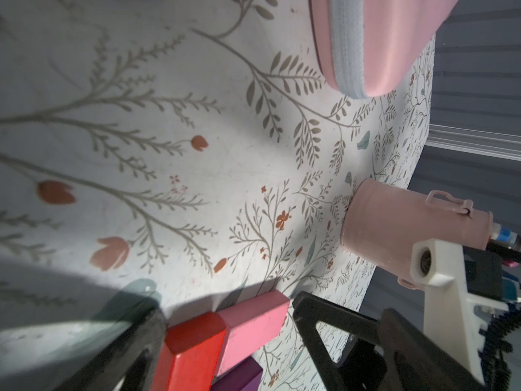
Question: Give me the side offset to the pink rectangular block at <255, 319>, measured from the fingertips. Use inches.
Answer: Left by 0.4 inches.

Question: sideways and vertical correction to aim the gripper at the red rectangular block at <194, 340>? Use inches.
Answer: Left by 1.4 inches and down by 0.5 inches.

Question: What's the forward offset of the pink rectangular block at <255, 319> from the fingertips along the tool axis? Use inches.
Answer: 0.9 inches.

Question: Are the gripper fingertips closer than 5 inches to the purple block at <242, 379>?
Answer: Yep.

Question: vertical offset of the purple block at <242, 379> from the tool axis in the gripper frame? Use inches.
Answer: Down by 3.5 inches.

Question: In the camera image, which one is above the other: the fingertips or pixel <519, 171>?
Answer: Pixel <519, 171>.

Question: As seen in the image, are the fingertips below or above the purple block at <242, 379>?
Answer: Above.

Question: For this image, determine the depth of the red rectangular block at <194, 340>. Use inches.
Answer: 3.9 inches.

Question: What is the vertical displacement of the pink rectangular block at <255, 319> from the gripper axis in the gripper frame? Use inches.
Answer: Down by 1.2 inches.

